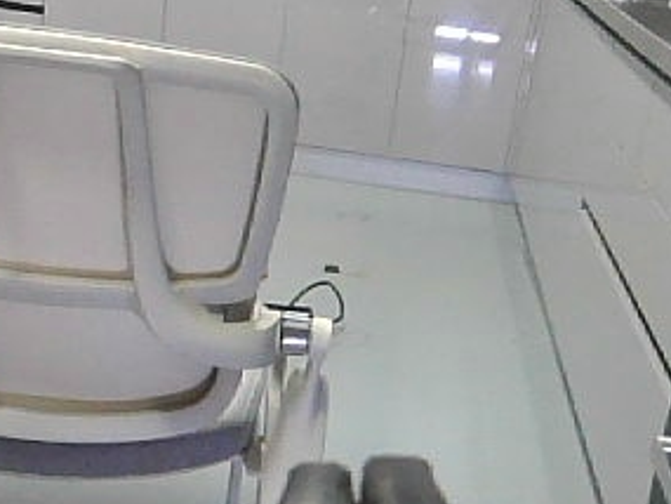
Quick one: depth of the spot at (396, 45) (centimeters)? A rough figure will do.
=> 386
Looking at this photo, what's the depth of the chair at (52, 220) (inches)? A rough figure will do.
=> 43
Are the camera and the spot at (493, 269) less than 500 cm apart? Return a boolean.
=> True
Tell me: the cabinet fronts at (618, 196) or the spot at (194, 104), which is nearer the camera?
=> spot at (194, 104)
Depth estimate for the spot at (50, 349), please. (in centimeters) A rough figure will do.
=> 116
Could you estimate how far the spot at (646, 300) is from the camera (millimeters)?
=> 1759
